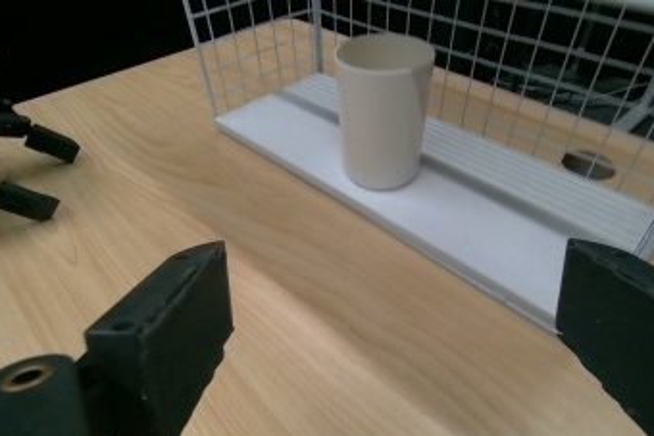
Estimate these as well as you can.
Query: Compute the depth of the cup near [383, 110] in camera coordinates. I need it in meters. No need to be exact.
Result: 0.29 m
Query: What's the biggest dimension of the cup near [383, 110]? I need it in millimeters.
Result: 119 mm
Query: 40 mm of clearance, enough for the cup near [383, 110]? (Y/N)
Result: N
